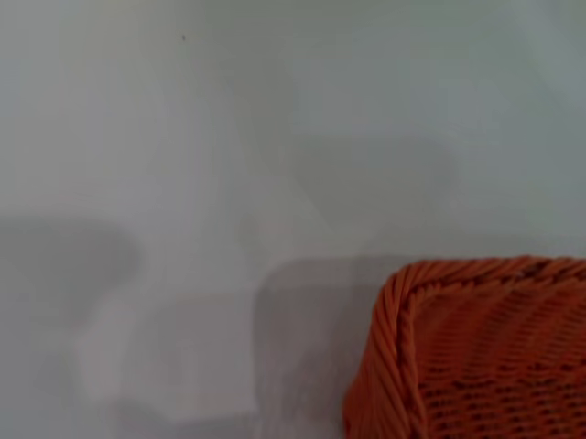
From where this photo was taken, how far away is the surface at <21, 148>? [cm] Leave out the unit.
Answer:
28.5
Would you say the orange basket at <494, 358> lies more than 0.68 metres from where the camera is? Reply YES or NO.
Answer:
NO
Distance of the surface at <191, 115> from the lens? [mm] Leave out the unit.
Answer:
320
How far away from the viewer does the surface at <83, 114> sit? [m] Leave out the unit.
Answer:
0.302
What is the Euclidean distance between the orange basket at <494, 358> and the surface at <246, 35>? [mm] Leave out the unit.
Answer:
242
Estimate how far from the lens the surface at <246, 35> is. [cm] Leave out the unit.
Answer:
35.5
